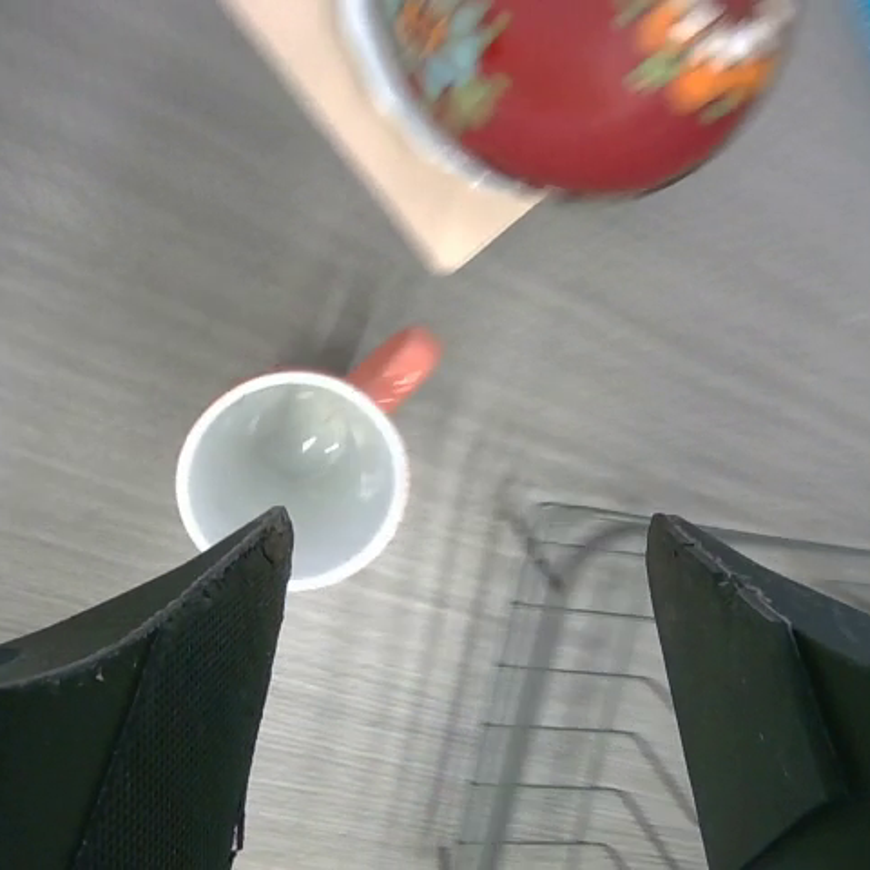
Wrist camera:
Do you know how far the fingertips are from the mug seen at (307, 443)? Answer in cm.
17.0 centimetres

